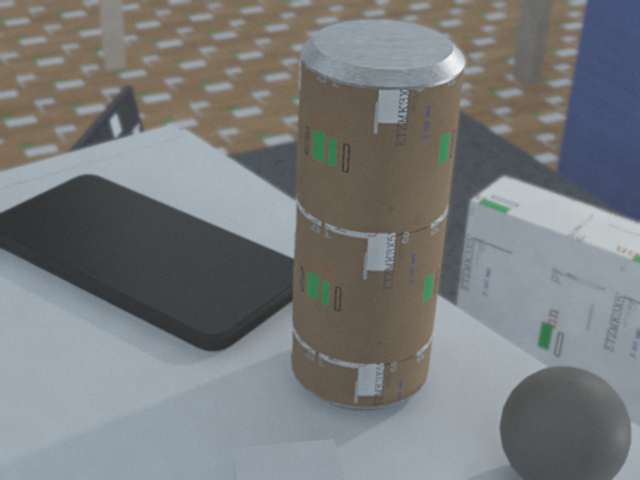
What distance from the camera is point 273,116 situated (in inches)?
124.44

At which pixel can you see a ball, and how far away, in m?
[565,426], 0.321 m

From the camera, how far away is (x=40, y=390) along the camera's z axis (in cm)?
38.2

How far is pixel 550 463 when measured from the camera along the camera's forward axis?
1.061 ft

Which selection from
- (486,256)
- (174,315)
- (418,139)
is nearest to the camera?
(418,139)

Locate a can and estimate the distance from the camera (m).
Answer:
[371, 207], 0.329 m

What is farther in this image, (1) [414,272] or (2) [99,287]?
(2) [99,287]

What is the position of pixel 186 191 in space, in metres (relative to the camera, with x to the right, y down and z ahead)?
(-0.067, -0.024, 0.516)

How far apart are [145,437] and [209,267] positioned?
0.10 m

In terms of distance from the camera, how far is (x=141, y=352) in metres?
0.40

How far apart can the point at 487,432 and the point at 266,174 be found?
1.07 metres

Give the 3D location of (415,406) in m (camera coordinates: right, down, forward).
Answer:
(0.036, 0.062, 0.382)

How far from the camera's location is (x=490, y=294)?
79.7 centimetres

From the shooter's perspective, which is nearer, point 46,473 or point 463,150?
point 46,473

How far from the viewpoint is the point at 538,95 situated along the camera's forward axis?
133.15 inches

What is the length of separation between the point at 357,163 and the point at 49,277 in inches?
7.22

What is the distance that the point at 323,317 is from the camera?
358mm

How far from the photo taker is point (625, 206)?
1713mm

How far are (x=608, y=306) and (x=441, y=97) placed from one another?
46.1 centimetres
